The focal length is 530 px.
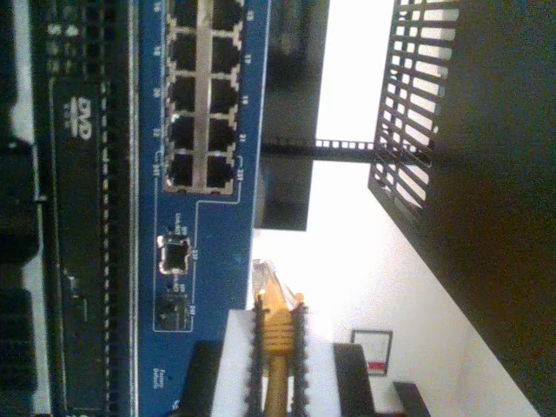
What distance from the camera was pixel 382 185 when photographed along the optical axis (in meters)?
0.635

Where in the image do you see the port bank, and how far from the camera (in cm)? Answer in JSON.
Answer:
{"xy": [204, 96], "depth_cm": 19.4}

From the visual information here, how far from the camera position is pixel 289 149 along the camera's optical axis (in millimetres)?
994

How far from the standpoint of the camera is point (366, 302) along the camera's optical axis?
4.420 metres

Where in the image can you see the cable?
[276,334]

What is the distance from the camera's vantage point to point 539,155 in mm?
295

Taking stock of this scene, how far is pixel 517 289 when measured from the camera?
0.307 m

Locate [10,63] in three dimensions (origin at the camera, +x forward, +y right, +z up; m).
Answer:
(0.171, -0.088, 0.046)

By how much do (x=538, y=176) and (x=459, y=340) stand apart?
15.561 ft

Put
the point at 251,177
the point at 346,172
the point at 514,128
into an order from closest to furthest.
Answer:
the point at 251,177 → the point at 514,128 → the point at 346,172

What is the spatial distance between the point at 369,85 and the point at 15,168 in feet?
7.797

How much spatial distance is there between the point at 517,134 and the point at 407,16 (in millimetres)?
291

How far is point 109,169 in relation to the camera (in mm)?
189

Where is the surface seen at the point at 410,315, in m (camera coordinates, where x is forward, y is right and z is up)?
(4.530, 1.074, -0.930)

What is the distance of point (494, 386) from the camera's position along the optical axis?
3872 millimetres

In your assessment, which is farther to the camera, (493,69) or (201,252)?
(493,69)

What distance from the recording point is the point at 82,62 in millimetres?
177

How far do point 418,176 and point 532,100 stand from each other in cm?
18.7

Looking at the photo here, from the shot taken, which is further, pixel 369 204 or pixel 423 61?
pixel 369 204
